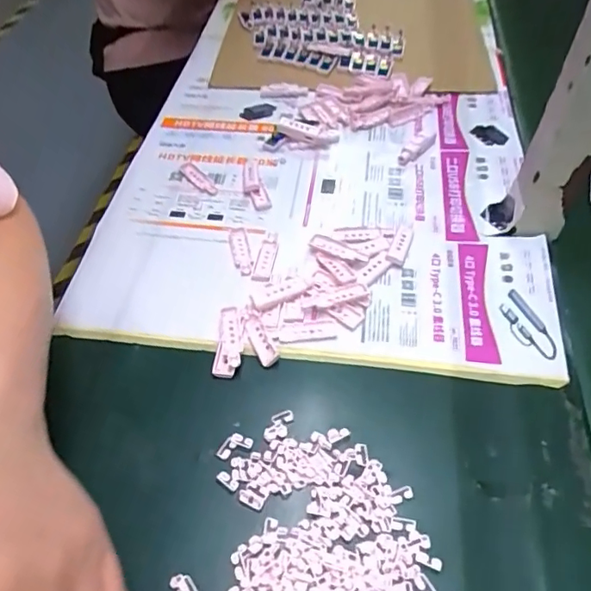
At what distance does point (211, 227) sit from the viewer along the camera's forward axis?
0.495 m

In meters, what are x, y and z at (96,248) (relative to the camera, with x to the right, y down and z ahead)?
(-0.195, -0.046, 0.527)

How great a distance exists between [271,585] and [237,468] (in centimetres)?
7.3

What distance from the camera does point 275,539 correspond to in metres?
0.318

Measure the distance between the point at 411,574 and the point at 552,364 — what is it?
18.4 cm

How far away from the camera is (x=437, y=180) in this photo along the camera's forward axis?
54.3cm

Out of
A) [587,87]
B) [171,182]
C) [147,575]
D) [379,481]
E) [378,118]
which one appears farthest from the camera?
[378,118]

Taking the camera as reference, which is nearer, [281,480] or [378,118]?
[281,480]

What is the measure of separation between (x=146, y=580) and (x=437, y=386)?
0.226 m

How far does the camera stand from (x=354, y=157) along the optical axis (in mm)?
576

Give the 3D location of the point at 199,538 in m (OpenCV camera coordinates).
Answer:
(-0.058, 0.146, 0.321)

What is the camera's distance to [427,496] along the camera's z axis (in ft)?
1.100

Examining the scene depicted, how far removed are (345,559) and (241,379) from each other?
0.466ft

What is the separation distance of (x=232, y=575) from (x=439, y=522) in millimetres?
127

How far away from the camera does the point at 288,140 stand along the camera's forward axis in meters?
0.574

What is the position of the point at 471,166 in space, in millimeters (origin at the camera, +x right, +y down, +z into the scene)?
(180, -131, 546)

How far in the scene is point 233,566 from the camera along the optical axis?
0.311 m

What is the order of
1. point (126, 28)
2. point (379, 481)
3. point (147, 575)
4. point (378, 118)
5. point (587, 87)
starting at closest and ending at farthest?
point (147, 575), point (379, 481), point (587, 87), point (378, 118), point (126, 28)

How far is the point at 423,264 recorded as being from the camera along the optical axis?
1.504 ft

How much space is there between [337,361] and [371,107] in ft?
1.171

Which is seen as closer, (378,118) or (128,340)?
(128,340)

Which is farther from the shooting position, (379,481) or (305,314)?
(305,314)

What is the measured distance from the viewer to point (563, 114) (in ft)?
1.336
